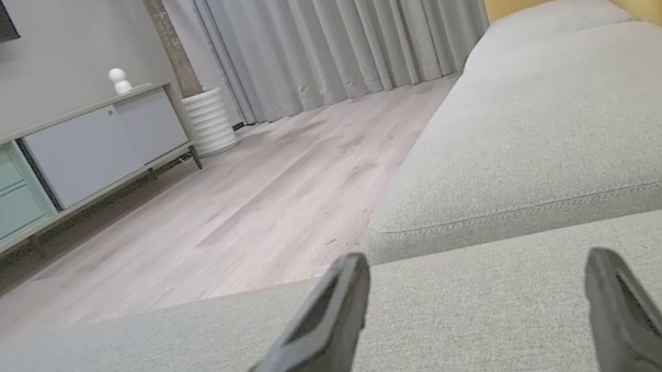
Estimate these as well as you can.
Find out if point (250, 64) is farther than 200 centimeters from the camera yes
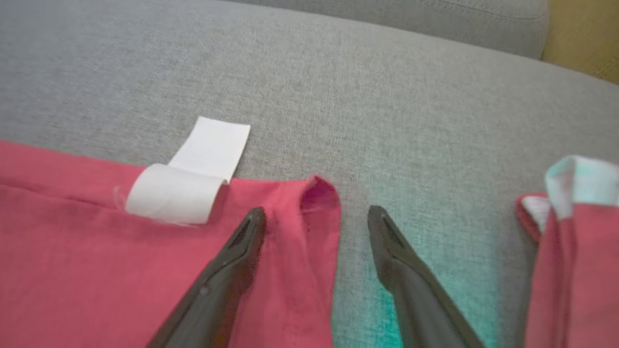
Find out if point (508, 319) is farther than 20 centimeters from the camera no
